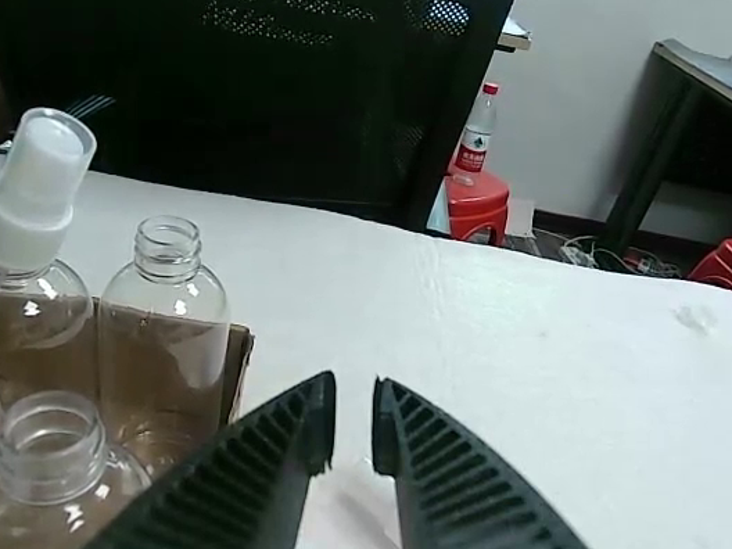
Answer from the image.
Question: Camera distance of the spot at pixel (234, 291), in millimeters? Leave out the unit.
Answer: 370

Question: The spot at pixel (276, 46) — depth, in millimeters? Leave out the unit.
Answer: 575

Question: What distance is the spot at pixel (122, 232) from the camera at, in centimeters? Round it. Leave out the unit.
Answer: 39

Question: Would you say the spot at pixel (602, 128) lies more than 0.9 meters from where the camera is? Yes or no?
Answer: yes

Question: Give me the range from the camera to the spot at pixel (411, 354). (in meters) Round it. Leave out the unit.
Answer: 0.36

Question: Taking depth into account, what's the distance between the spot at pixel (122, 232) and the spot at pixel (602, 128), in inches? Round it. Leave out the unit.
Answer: 84

